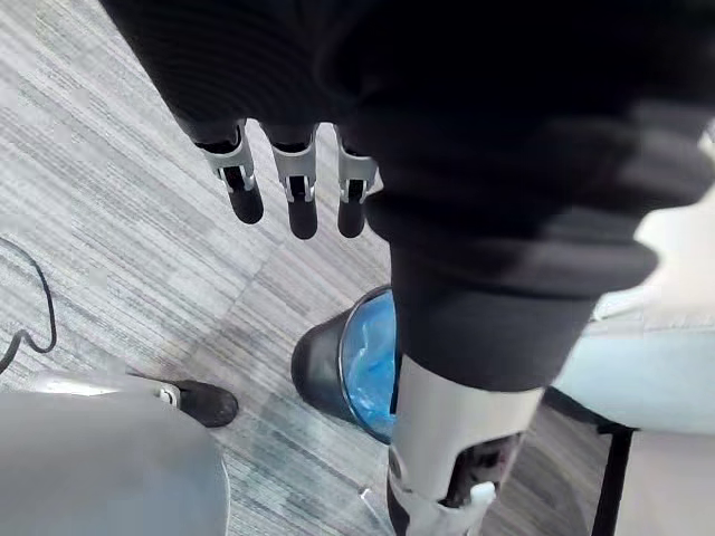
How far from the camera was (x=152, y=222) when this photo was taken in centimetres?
55.7

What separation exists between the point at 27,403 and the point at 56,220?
46.8 centimetres

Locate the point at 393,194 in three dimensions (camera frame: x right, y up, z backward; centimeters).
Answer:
(0.5, 1.6, -6.5)

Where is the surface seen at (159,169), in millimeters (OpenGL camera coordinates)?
(-355, 188, -578)

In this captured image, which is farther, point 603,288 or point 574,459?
point 574,459

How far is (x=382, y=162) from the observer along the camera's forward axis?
6.5cm

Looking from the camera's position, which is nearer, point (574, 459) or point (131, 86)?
point (131, 86)

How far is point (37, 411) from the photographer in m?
0.166

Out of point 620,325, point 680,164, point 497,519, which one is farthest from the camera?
point 497,519

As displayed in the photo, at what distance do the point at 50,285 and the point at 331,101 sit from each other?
620 millimetres

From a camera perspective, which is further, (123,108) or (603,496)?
(603,496)

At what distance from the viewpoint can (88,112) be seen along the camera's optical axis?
1.810ft

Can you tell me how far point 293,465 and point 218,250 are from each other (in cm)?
39.3

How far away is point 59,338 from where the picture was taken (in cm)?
48.1

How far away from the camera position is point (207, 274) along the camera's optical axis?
0.577 metres

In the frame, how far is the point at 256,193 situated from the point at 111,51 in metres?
0.677

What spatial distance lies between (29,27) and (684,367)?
120.0cm

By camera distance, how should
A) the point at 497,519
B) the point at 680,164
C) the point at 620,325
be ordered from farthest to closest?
the point at 497,519
the point at 620,325
the point at 680,164

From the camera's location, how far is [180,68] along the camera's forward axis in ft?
0.226

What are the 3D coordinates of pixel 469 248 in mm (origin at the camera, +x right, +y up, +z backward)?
(17, 5, -56)

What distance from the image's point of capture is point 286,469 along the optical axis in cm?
56.9

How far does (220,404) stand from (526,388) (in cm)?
54.7

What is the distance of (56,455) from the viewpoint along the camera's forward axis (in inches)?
5.83
